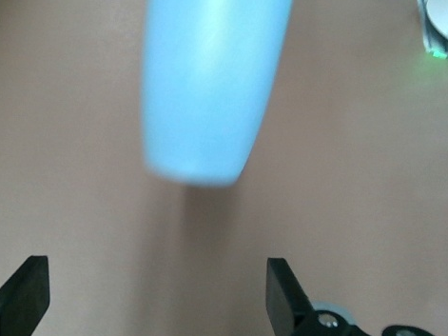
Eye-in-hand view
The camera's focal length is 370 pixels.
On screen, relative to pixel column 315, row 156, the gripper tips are lower.
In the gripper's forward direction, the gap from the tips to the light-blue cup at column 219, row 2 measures 8cm.
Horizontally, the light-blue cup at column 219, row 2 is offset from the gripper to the right.
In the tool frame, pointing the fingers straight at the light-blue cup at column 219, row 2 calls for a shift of 3cm right and 13cm up.
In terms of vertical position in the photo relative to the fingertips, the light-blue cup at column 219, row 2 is further up.
